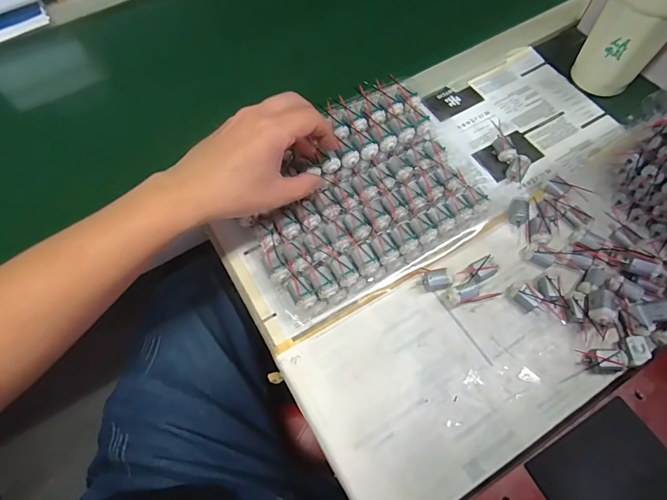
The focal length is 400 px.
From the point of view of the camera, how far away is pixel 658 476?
28.9 cm

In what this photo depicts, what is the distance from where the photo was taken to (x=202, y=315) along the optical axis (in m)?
0.510

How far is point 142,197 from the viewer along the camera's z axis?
0.988 ft

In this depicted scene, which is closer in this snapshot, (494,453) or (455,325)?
(494,453)

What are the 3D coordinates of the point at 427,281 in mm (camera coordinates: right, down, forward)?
(89, 29, 382)

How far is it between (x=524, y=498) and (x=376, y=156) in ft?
1.049

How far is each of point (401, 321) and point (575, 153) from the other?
294mm

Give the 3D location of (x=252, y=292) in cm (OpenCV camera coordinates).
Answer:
(-8.0, 4.1, 39.5)

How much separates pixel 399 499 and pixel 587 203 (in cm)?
34.7

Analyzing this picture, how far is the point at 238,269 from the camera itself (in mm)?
406

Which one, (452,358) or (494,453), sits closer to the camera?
(494,453)

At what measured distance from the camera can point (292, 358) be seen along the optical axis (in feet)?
1.199

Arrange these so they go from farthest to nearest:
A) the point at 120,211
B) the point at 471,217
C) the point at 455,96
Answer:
the point at 455,96 → the point at 471,217 → the point at 120,211

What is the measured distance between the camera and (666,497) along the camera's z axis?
282mm

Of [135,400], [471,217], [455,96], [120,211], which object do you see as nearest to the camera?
[120,211]

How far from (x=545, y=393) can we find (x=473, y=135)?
0.292 metres

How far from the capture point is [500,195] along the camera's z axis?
1.456 feet

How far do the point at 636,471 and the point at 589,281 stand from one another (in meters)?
0.160

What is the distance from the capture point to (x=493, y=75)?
525mm

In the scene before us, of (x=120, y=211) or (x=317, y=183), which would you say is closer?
(x=120, y=211)

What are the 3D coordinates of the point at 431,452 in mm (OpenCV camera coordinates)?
(80, 166, 330)

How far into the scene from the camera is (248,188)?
31.0cm

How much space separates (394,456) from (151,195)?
0.922ft
